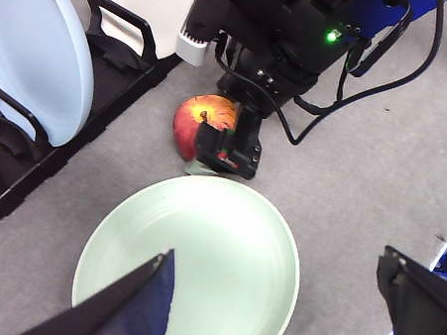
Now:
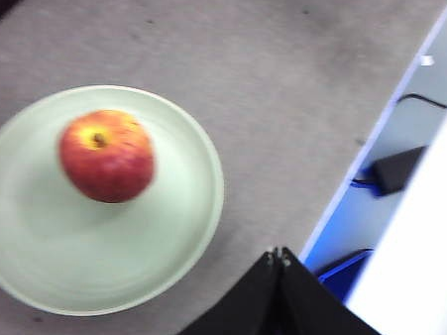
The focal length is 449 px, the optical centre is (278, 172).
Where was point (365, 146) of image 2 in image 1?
[446, 242]
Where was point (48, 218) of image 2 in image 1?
hidden
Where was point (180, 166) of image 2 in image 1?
[261, 251]
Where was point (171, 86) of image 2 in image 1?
[257, 175]
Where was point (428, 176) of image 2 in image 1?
out of view
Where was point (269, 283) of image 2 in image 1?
on the gripper
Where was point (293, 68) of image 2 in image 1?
[374, 161]
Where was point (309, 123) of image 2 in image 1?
[388, 216]
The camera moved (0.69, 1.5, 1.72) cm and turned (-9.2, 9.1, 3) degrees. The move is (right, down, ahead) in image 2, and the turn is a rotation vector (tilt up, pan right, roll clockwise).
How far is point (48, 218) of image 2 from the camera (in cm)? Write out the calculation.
Same point in image 1: hidden, so can't triangulate
Depth by eye ≈ 37.8 cm
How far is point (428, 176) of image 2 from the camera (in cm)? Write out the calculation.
Same point in image 1: out of view, so can't triangulate
Depth by eye ≈ 43.1 cm
